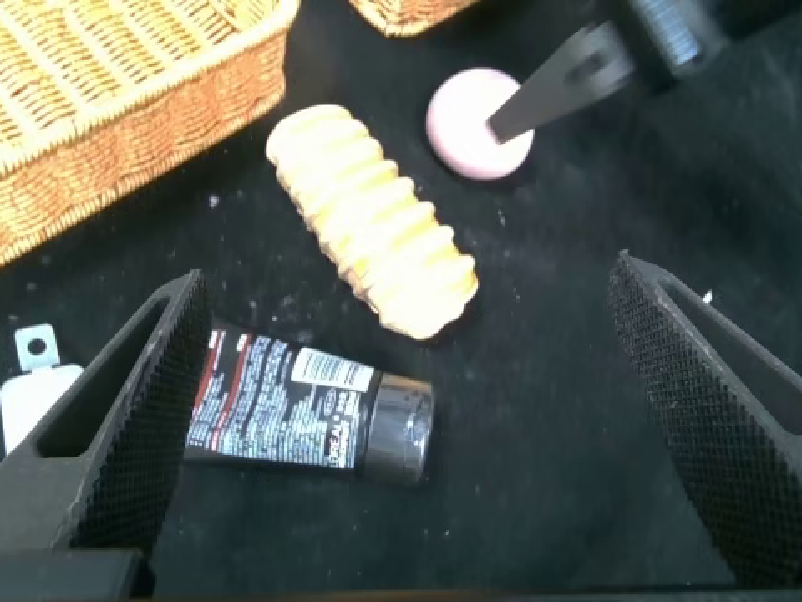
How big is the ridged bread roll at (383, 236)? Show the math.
Physical span ≈ 14.4 cm
Edge pixels: (289, 117), (450, 322)
Span in the image = sqrt((450 - 289)^2 + (322 - 117)^2) = 261 px
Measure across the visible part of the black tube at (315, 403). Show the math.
Physical span ≈ 5.1 cm
Edge pixels: (303, 465), (325, 353)
Span in the image = sqrt((325 - 303)^2 + (465 - 353)^2) = 114 px
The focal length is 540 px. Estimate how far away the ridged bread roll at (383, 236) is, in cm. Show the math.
Distance = focal length * physical span / span in the image = 540 * 14.4 / 261 = 29.8 cm
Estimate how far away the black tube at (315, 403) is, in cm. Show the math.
Distance = focal length * physical span / span in the image = 540 * 5.1 / 114 = 24.2 cm
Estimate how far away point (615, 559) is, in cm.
28.0
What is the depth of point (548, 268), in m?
0.338
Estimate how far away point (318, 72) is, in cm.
35.5
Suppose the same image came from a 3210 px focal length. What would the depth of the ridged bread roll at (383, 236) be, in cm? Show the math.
Distance = focal length * physical span / span in the image = 3210 * 14.4 / 261 = 177.1 cm
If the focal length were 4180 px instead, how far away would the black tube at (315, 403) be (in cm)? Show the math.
Distance = focal length * physical span / span in the image = 4180 * 5.1 / 114 = 187.0 cm
